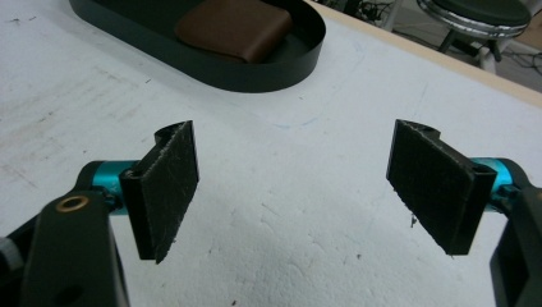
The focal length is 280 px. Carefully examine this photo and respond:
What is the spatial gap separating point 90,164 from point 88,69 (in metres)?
0.194

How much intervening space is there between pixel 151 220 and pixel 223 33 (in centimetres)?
23.7

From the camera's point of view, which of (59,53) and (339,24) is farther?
(339,24)

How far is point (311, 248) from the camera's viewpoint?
0.531ft

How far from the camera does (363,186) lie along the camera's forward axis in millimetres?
196

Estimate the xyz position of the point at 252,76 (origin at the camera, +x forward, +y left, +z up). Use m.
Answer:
(0.228, 0.014, 0.064)

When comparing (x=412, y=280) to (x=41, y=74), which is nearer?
(x=412, y=280)

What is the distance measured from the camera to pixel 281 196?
0.593ft

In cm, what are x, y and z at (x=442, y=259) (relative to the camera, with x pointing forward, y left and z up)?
(16.9, -10.6, -6.4)

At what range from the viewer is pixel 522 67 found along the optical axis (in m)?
1.581

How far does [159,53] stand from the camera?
9.76 inches

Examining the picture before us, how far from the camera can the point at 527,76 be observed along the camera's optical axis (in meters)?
1.550

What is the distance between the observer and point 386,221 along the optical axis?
7.11 inches

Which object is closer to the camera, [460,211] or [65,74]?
[460,211]

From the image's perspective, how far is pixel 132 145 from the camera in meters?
0.192

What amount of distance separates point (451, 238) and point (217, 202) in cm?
12.6

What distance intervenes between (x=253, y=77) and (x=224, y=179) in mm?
94
